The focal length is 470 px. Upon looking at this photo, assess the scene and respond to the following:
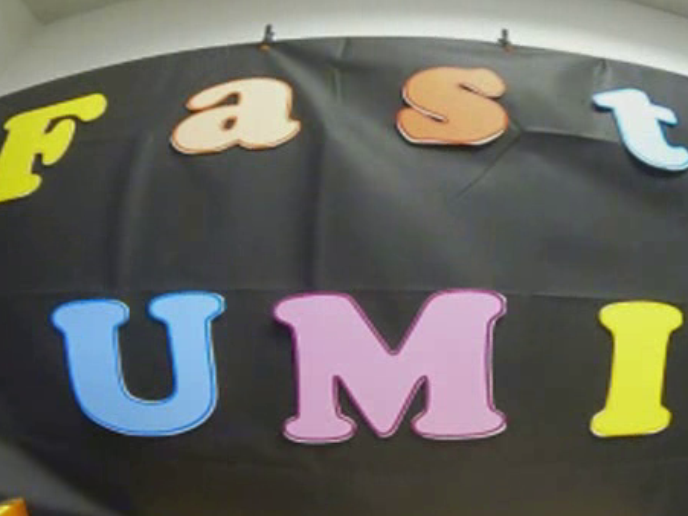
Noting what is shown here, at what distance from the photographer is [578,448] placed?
0.64 metres

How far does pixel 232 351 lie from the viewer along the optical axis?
2.360ft

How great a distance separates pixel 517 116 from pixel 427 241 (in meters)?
0.30

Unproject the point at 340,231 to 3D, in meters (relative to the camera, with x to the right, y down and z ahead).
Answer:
(-0.006, -0.047, 0.705)

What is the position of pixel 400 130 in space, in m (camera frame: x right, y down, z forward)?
(0.079, -0.242, 0.720)

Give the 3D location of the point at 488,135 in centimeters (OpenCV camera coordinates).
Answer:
(21.9, -24.2, 70.5)

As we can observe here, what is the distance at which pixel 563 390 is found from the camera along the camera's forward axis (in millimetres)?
649

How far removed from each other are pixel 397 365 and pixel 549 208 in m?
0.37

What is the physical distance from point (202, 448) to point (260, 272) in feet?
1.15

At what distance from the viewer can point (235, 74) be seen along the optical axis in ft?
2.63

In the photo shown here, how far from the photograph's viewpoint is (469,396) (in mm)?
662

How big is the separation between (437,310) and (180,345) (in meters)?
0.42

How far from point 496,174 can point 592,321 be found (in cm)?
30.8

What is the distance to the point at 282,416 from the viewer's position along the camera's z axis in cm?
70.4

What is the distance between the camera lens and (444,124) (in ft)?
2.34

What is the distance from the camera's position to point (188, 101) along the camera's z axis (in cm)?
81.8

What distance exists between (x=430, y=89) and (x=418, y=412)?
61.4 centimetres

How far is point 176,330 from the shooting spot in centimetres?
73.0
